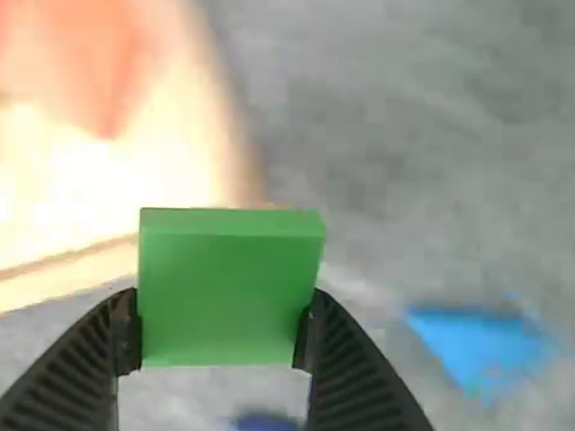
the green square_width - 0.037 m.
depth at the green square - 0.114 m.
